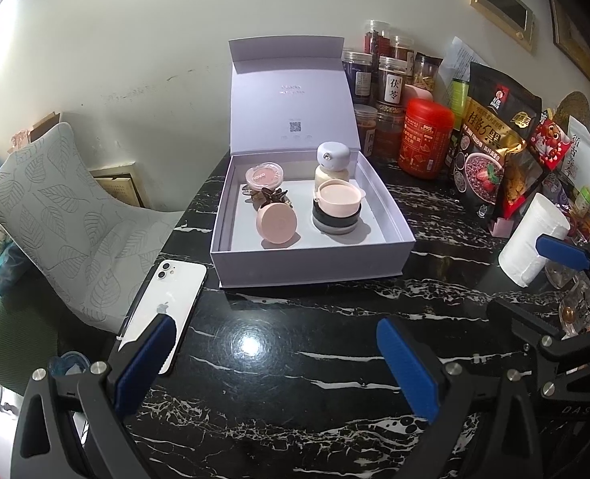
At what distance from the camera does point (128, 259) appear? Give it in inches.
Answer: 25.8
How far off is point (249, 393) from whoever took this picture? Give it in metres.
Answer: 0.194
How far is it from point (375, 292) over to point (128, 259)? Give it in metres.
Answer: 0.733
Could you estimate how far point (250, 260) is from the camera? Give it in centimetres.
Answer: 24.7
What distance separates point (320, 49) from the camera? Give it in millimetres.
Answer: 389
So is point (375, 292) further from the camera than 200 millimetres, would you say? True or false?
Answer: true
